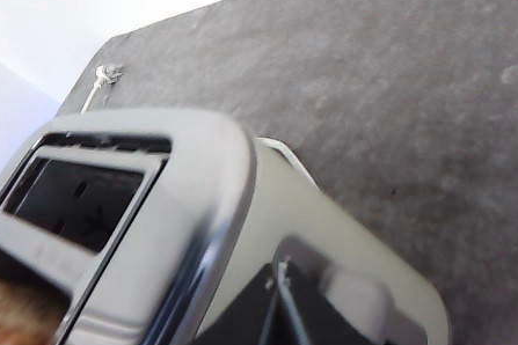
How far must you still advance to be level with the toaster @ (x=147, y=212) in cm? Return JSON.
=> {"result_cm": 6.9}
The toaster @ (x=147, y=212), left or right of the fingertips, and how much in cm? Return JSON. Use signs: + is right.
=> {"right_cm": -4.9}
